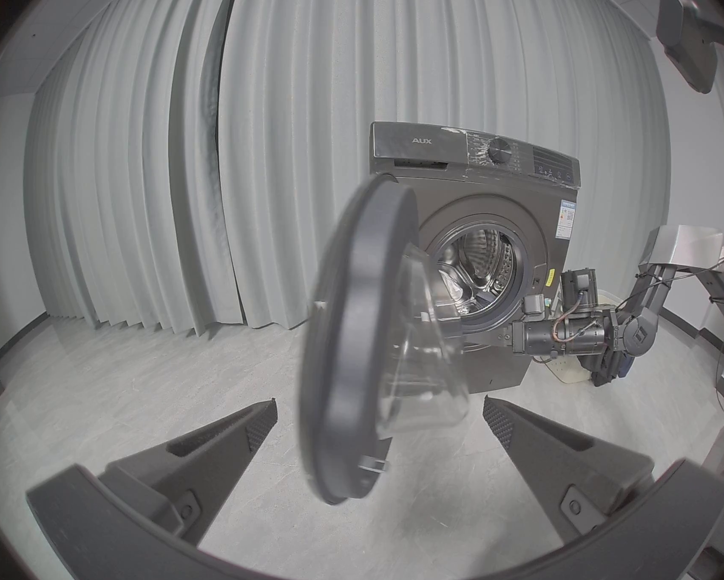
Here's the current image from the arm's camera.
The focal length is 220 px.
What's the spatial distance between pixel 426,174 and pixel 520,138? Give it in cm.
83.5
Judging by depth only, is pixel 246,379 nearer to the viewer than pixel 244,342? Write 1 for yes and 0 for no.
1
What's the camera depth reading for pixel 191,149? Give it in cm.
76.3
From where this photo was taken, how far away is pixel 426,174? Give it in cm.
44.3
Say the depth of pixel 300,317. Give it in cm.
117.2
